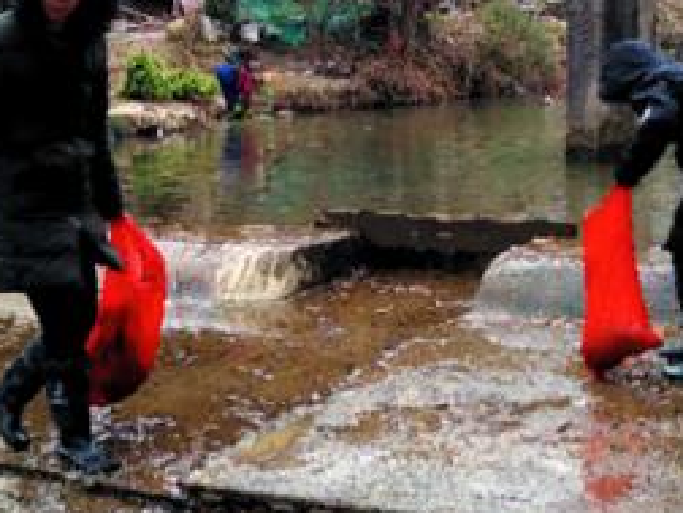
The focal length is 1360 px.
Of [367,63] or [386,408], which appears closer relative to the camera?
[386,408]

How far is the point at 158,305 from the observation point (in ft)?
18.6

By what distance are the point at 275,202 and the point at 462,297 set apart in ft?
24.3

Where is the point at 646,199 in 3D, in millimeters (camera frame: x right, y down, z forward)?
(3516, -656, 15511)

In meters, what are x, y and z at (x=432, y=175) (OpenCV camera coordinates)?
(1.24, -1.10, 18.43)

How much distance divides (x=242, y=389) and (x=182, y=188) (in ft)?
35.2

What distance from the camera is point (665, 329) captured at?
23.5 ft

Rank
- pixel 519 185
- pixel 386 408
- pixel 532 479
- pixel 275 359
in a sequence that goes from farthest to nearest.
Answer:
pixel 519 185, pixel 275 359, pixel 386 408, pixel 532 479

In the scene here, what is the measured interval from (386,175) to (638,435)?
13418 millimetres

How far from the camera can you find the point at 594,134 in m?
18.9

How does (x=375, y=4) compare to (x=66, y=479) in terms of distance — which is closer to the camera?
(x=66, y=479)

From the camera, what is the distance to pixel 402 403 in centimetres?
573

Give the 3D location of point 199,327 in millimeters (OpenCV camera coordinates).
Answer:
(-827, 412, 7954)

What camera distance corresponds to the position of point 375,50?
31568 mm

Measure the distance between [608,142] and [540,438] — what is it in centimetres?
1430

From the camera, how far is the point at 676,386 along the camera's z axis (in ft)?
19.3

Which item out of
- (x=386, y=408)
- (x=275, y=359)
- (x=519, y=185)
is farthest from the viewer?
(x=519, y=185)

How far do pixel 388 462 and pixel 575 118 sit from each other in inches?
578

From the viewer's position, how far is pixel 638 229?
1346cm

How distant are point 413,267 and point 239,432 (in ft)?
12.7

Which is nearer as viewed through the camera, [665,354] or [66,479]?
[66,479]

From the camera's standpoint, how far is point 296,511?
4.66 metres

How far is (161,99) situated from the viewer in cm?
2521
